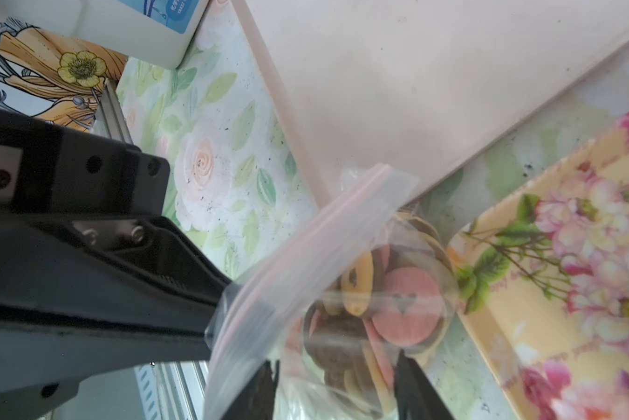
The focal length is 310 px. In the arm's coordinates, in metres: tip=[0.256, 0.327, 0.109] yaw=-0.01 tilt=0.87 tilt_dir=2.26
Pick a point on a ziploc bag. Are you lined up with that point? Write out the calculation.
Ziploc bag: at (257, 311)
Where the gripper would land, going straight down: (444, 317)
Offset right in the picture ≈ -0.013 m
Offset up in the picture ≈ 0.018 m
Picture right, in the arm's axes = (cos(yaw), sin(yaw)) = (cos(-0.01), sin(-0.01)) = (1.000, -0.010)
Picture up, in the arm's axes = (-sin(yaw), cos(yaw)) = (0.010, 1.000)
Move = offset right × picture right + offset up × picture up = -0.013 × (1.000, -0.010) + 0.018 × (0.010, 1.000) = (-0.013, 0.018) m
Target = tip + move = (0.256, 0.327) + (-0.013, 0.018) = (0.243, 0.345) m
Length of the move = √((-0.013)² + 0.018²) = 0.022 m
Lined up (within 0.02 m)? 0.022 ≥ 0.02, so no
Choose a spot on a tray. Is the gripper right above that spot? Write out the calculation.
Tray: at (422, 15)
Where the gripper would land, going straight down: (444, 317)
Offset right in the picture ≈ -0.004 m
Offset up in the picture ≈ 0.170 m
Picture right, in the arm's axes = (cos(yaw), sin(yaw)) = (cos(-0.01), sin(-0.01)) = (1.000, -0.010)
Picture up, in the arm's axes = (-sin(yaw), cos(yaw)) = (0.010, 1.000)
Move = offset right × picture right + offset up × picture up = -0.004 × (1.000, -0.010) + 0.170 × (0.010, 1.000) = (-0.002, 0.170) m
Target = tip + move = (0.256, 0.327) + (-0.002, 0.170) = (0.254, 0.497) m
Length of the move = √((-0.002)² + 0.170²) = 0.170 m
Lined up (within 0.02 m)? 0.170 ≥ 0.02, so no
